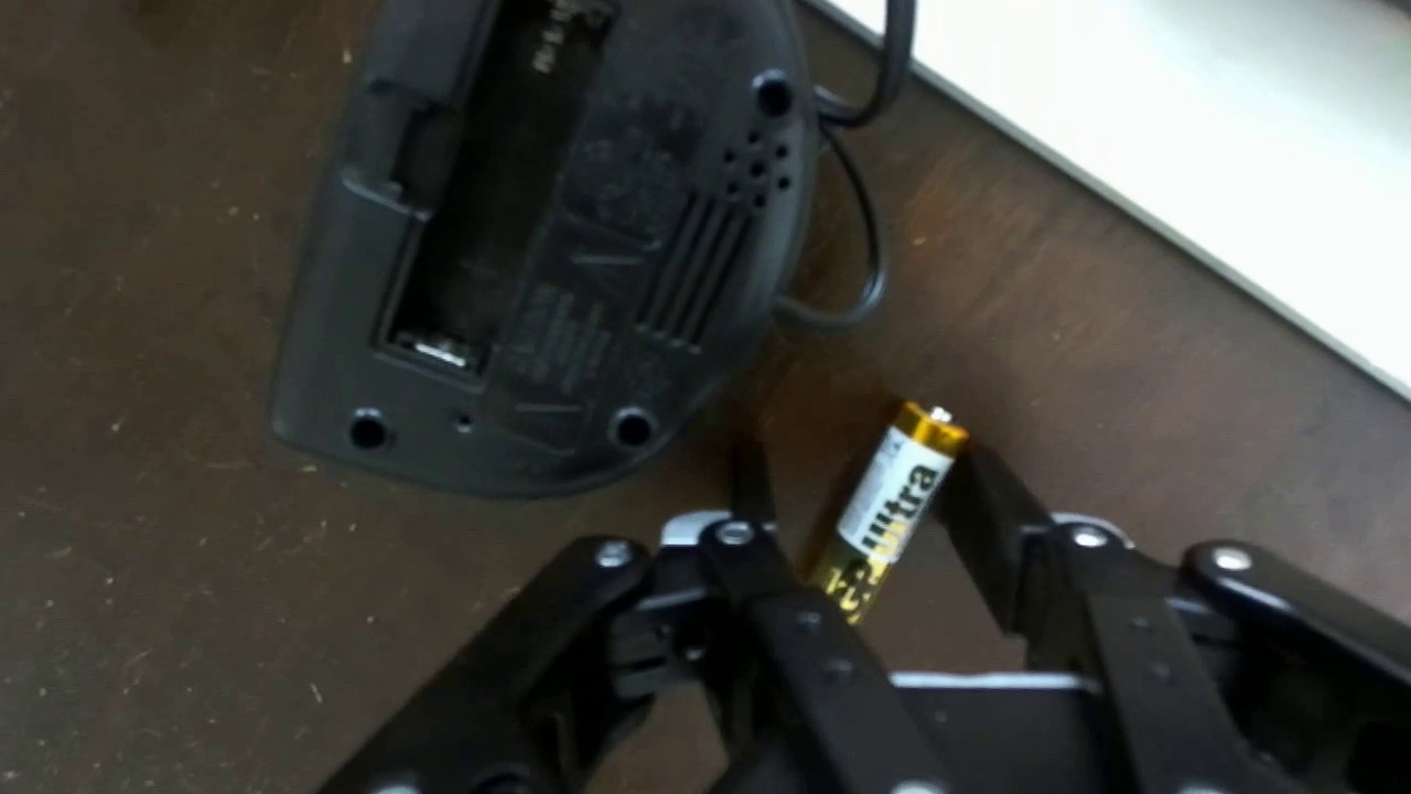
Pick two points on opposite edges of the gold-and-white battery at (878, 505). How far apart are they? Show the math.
Actual span ≈ 1.4 cm
Opposite edges: (855, 492), (915, 526)
Span in pixels = √((915 − 855)² + (526 − 492)²) = 69 px
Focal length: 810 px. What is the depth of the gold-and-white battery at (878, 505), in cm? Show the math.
Depth = focal length × actual span / span in pixels = 810 × 1.4 / 69 = 16.4 cm
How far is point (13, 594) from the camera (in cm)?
17.5
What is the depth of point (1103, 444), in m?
0.170
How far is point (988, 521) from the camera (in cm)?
14.5
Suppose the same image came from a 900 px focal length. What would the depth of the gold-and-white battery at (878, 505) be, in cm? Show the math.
Depth = focal length × actual span / span in pixels = 900 × 1.4 / 69 = 18.3 cm
